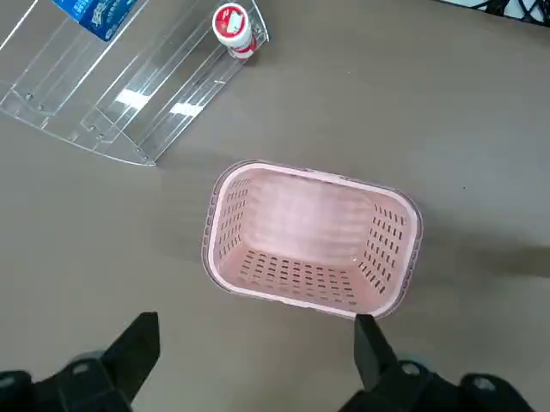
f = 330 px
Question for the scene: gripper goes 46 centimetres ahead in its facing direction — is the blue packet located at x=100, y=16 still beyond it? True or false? false
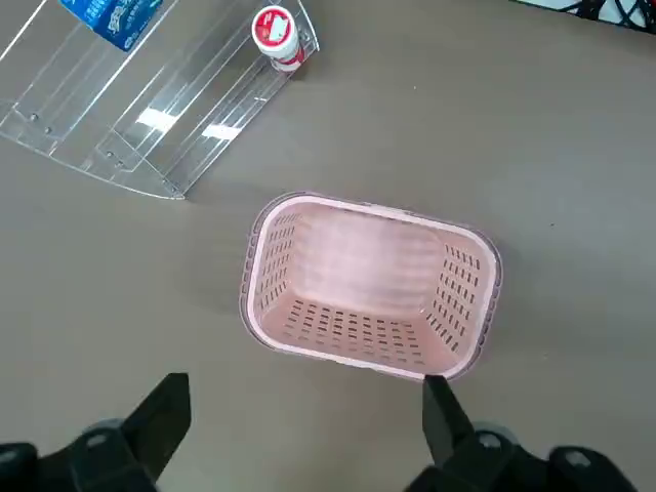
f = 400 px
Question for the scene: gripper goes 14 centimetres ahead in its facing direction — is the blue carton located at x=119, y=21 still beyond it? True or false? true
